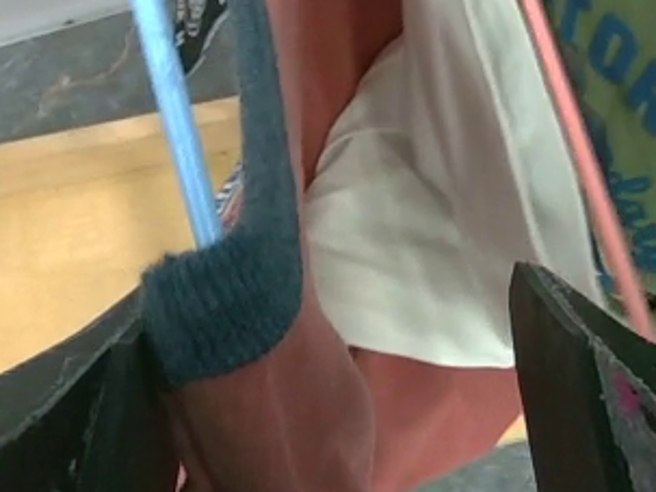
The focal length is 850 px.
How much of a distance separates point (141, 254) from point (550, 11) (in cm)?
32.7

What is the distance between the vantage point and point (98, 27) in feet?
2.03

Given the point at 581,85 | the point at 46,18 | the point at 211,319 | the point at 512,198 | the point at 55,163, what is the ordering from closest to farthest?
the point at 211,319 < the point at 512,198 < the point at 581,85 < the point at 55,163 < the point at 46,18

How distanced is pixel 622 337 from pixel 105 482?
0.211 ft

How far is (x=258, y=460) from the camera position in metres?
0.12

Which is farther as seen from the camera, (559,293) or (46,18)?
(46,18)

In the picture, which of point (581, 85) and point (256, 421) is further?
point (581, 85)

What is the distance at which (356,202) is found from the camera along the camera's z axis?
0.45 m

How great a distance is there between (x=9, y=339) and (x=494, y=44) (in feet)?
1.31

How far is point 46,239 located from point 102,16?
0.571 ft

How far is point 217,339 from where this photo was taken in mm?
114

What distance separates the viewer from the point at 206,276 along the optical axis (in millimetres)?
113

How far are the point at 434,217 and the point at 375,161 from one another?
4.4 cm

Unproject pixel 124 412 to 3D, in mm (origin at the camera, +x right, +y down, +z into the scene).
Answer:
(-24, 19, 103)

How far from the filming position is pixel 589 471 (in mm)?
99

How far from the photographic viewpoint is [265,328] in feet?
0.38

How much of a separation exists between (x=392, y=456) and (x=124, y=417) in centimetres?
34.6

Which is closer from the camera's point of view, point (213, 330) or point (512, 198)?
point (213, 330)

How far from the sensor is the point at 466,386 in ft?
1.45

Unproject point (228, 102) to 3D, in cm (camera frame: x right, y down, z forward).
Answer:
(-6.3, -9.2, 53.7)

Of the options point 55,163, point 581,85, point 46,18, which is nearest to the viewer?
point 581,85

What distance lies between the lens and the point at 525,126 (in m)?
0.27

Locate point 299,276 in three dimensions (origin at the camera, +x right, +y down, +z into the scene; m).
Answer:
(-0.004, 0.004, 0.120)
